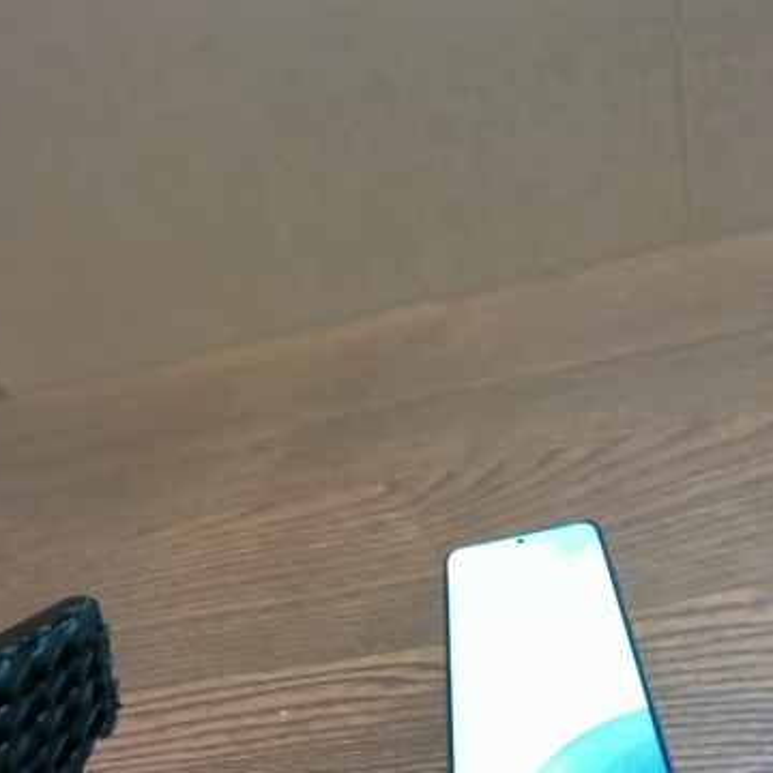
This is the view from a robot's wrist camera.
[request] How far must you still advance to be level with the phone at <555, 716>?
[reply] 10.2 centimeters
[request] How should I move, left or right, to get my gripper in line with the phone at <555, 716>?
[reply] right
